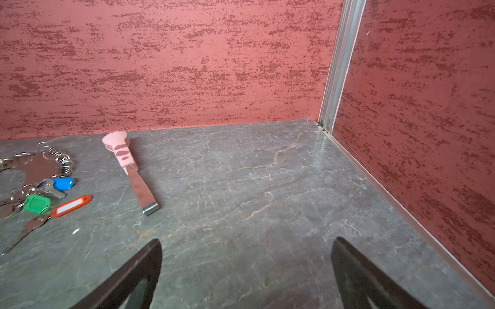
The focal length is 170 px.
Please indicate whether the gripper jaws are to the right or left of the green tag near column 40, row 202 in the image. right
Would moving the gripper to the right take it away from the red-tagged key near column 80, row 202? yes
